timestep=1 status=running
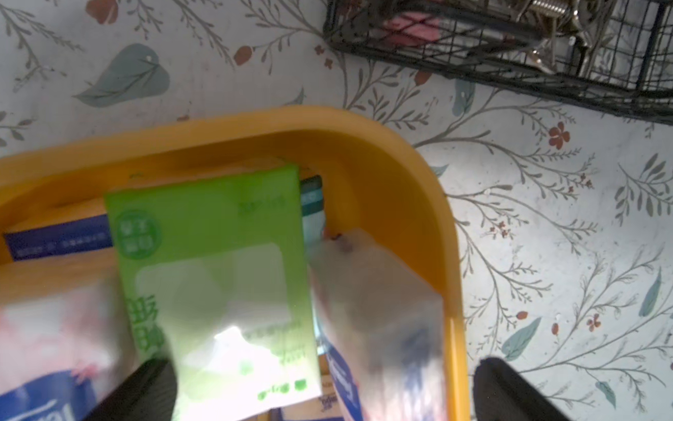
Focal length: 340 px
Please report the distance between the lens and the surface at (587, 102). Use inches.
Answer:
7.5
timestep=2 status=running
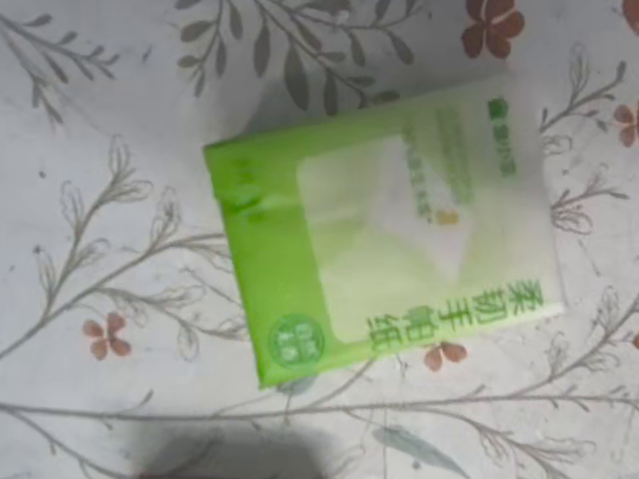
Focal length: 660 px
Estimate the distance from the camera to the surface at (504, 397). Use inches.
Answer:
7.0
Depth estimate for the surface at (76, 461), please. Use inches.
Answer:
7.4
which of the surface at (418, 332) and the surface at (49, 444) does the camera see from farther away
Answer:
surface at (49, 444)
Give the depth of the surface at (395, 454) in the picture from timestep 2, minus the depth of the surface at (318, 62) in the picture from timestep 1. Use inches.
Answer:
1.4
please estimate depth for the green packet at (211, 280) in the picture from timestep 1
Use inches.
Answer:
3.5
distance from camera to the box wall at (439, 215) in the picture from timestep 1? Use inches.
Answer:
4.0
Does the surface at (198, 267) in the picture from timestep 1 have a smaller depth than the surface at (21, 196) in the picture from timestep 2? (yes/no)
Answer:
Yes.
